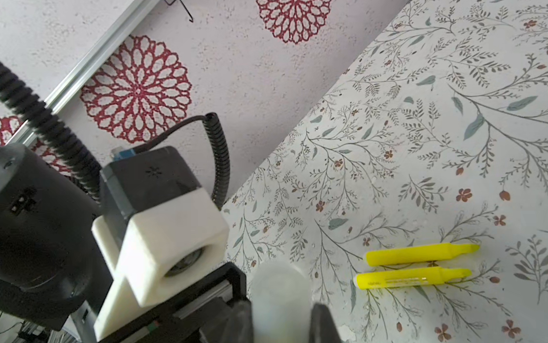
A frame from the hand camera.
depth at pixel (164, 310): 169 mm
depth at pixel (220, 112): 738 mm
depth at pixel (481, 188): 357 mm
